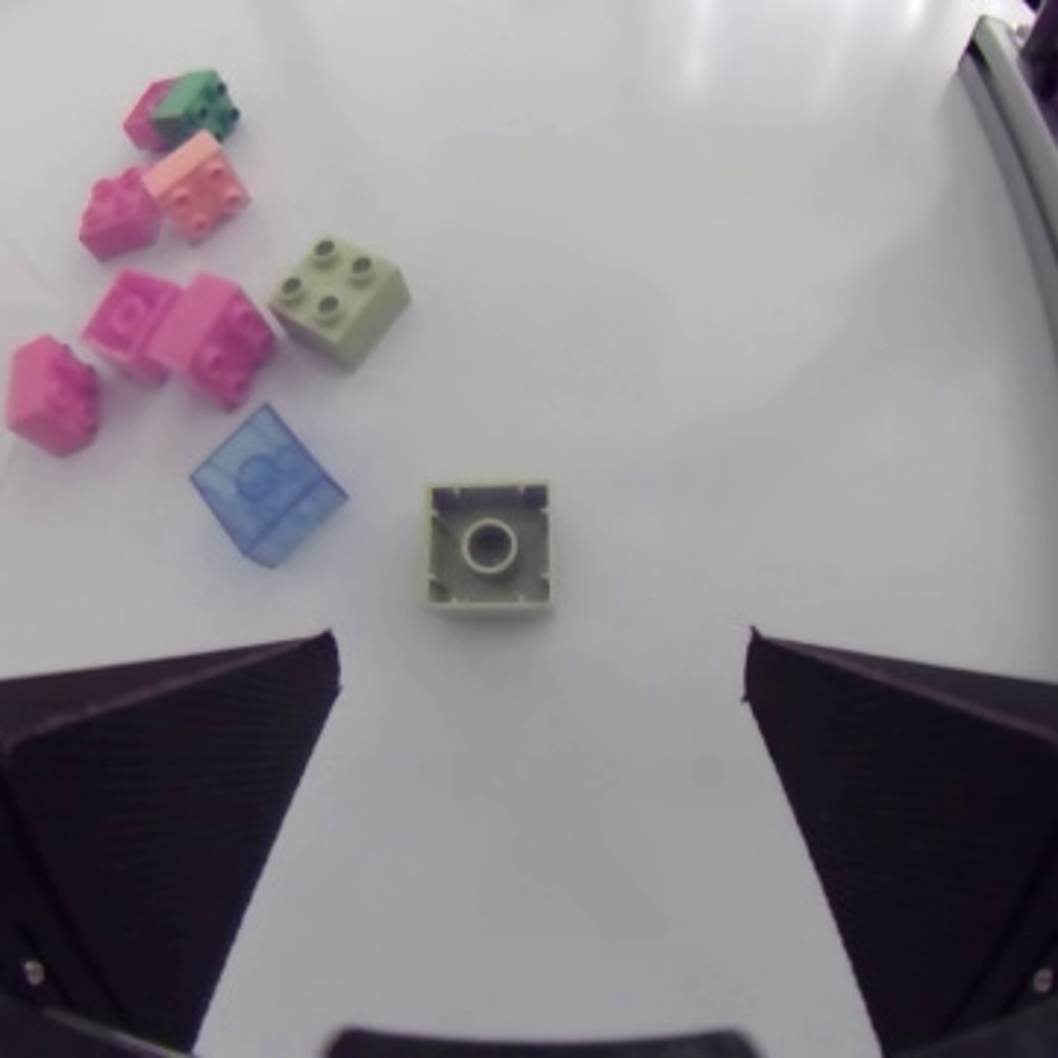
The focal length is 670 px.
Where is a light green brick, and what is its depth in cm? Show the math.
Position in the image: (342, 295)
Opposite edges: (304, 343), (376, 253)
Apparent size = √((376 - 304)² + (343 - 253)²) = 115 px
True size ≈ 3.4 cm
Distance from the camera = focal length × true size / apparent size = 670 × 3.4 / 115 = 19.8 cm
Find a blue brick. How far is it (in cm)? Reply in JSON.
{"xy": [268, 489], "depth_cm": 16.7}
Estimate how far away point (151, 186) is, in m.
0.199
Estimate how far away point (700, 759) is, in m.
0.160
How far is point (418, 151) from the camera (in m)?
0.232
